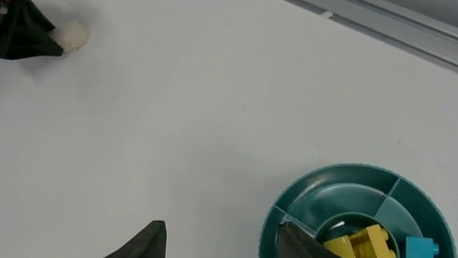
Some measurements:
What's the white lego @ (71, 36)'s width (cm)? That'd be about 4.8 centimetres.
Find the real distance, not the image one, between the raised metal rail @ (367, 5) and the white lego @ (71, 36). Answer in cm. roughly 39.8 centimetres
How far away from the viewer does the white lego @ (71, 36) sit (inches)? The depth is 19.8 inches.
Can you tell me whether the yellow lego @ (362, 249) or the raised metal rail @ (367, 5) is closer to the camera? The yellow lego, by the look of it.
